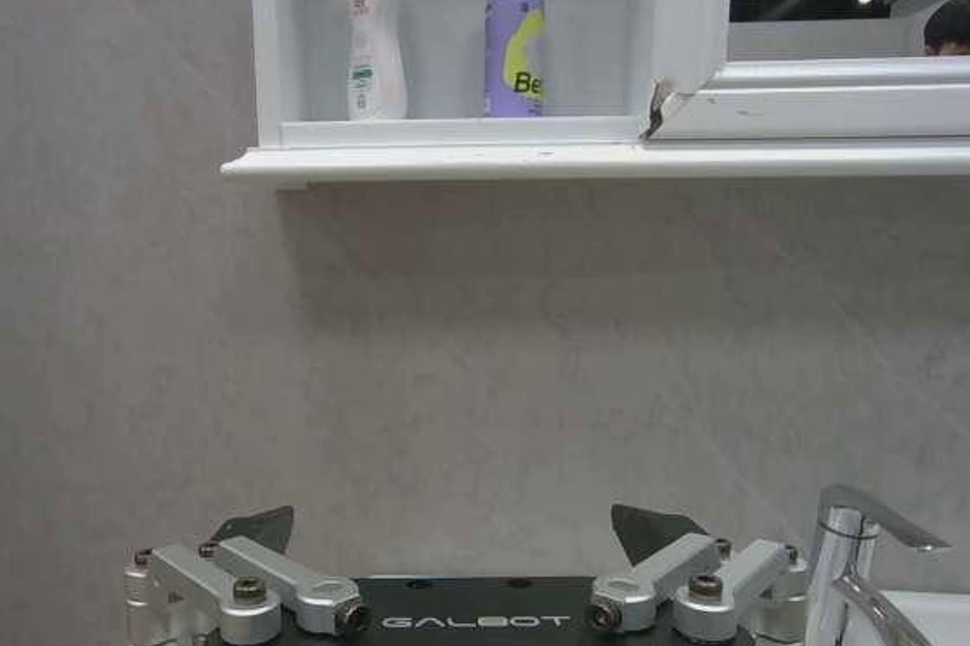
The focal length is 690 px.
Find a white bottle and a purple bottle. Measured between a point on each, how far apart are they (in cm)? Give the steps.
White bottle: at (375, 92), depth ≈ 51.2 cm
Purple bottle: at (513, 14), depth ≈ 49.6 cm
Gap across the image ≈ 11.4 cm
Depth gap = 51.2 - 49.6 = 1.6 cm
Total distance = √(gap across the image² + depth gap²) = √(11.4² + 1.6²) = 11.5 cm
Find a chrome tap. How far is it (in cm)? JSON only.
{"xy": [853, 516], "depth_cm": 51.9}
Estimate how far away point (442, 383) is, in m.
0.628
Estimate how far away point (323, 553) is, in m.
0.674
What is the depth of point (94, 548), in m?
0.699
